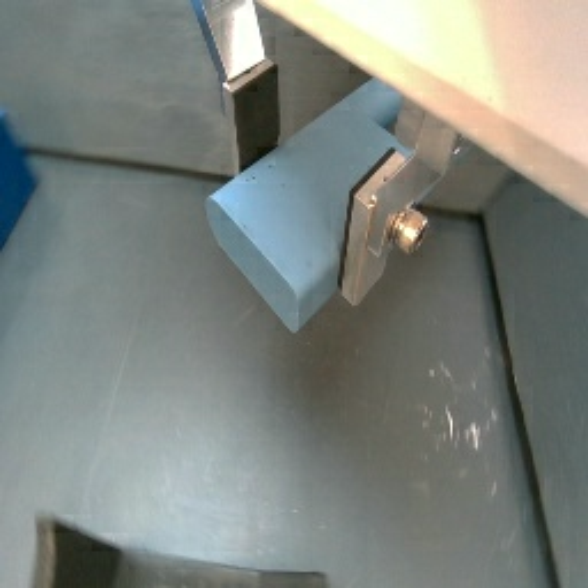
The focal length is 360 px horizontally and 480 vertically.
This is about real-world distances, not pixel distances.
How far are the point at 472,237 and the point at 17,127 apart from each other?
0.380 m

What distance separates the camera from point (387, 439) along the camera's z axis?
8.42 inches

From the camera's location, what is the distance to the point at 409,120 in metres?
0.105

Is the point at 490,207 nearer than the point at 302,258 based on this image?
No

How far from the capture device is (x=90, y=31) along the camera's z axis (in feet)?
0.911

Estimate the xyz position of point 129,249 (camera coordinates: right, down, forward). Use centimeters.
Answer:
(-11.8, -2.5, 26.7)

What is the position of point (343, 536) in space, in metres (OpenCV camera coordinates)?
(0.030, 0.098, 0.191)

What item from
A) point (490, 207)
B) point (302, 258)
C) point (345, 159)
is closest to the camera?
point (302, 258)

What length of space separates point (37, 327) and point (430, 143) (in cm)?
25.2

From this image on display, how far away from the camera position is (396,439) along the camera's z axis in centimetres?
21.4

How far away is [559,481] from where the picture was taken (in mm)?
190

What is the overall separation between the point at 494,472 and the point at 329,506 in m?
0.099

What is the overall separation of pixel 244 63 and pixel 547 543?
0.236 metres

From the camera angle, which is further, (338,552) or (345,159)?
(338,552)

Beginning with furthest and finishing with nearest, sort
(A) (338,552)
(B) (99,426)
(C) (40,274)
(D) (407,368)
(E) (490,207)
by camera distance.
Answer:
(E) (490,207) > (C) (40,274) > (D) (407,368) > (B) (99,426) > (A) (338,552)

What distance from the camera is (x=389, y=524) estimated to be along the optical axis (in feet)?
0.637

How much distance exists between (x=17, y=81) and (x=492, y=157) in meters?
0.383

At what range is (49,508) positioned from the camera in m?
0.191

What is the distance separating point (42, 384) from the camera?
220 millimetres

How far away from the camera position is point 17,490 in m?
0.195

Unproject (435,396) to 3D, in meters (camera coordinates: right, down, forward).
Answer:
(0.094, 0.049, 0.226)

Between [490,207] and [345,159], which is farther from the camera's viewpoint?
[490,207]

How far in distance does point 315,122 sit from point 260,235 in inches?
2.14
